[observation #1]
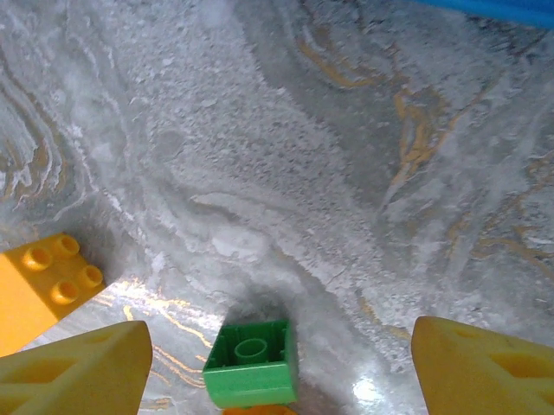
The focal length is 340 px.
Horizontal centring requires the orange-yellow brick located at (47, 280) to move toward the right.
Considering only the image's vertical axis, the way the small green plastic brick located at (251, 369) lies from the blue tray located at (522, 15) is down.
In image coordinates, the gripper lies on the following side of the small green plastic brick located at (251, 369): right.
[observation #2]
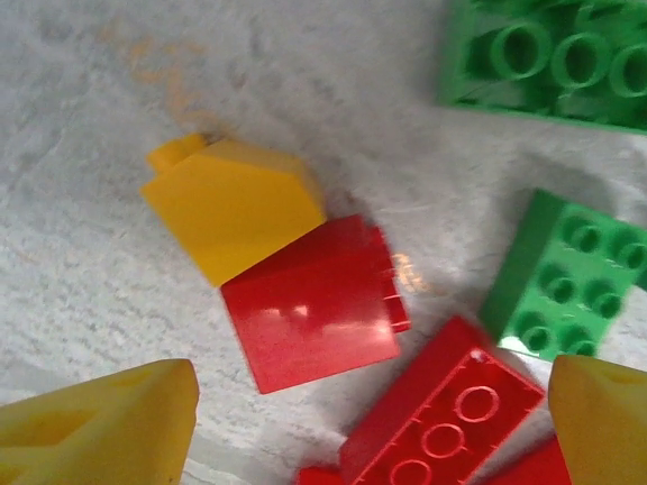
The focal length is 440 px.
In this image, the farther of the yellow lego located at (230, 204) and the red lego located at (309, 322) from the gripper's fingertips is the yellow lego.
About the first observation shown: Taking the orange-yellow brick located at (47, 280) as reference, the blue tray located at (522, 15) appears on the right side in the photo.
